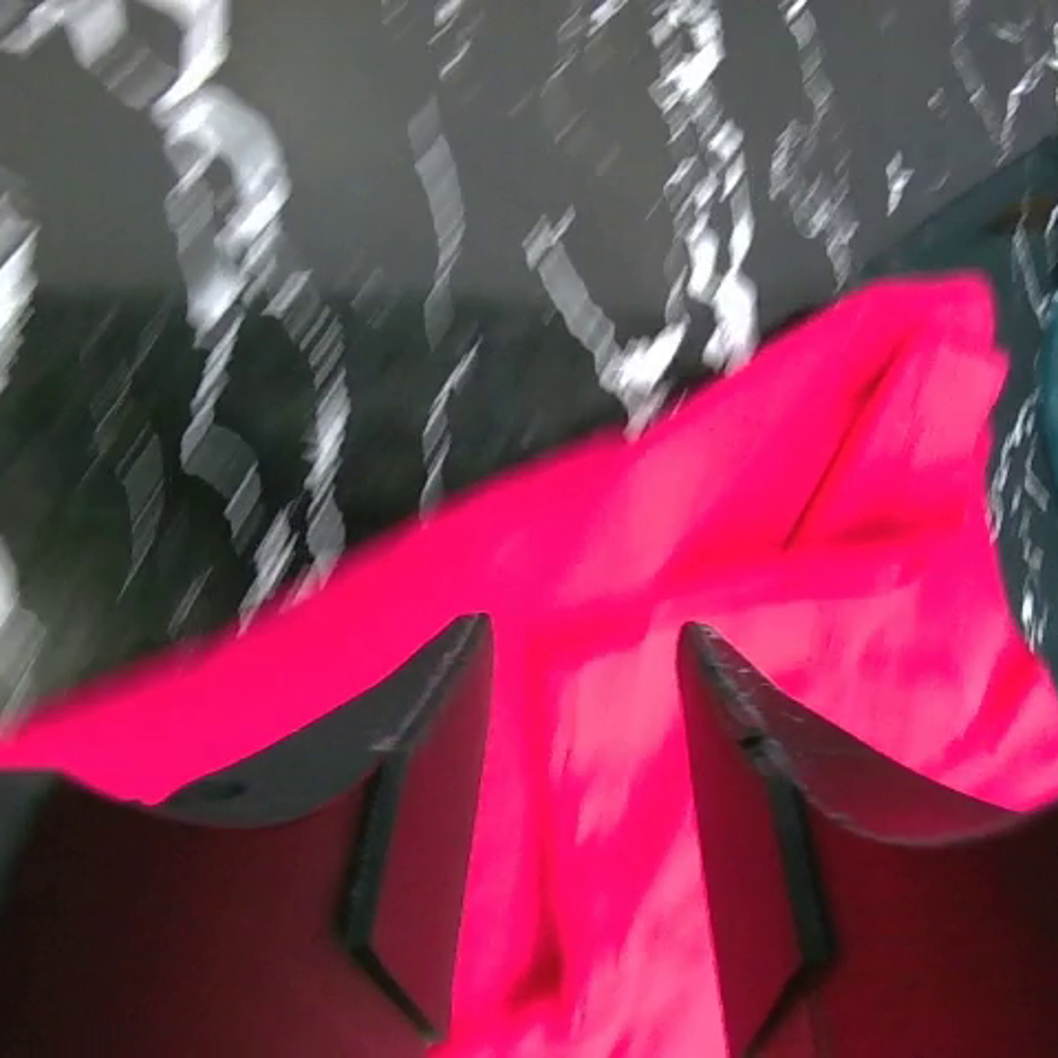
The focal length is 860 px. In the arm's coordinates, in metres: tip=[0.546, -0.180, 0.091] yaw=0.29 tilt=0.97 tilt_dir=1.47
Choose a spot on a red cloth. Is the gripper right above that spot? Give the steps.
Red cloth: at (801, 512)
Spot straight below the gripper: (455, 616)
Gap right in the image ≈ 0.100 m
Gap up in the image ≈ 0.028 m
Image right, in the arm's axes = (cos(yaw), sin(yaw)) = (cos(0.29), sin(0.29)) = (0.958, 0.286)
Image up, in the arm's axes = (-sin(yaw), cos(yaw)) = (-0.286, 0.958)
Move = gap right × image right + gap up × image up = 0.100 × (0.958, 0.286) + 0.028 × (-0.286, 0.958) = (0.088, 0.055) m
Goal = tip + move = (0.546, -0.180) + (0.088, 0.055) = (0.634, -0.125) m
Length of the move = √(0.088² + 0.055²) = 0.104 m
Lined up (within 0.02 m)? 0.104 ≥ 0.02, so no
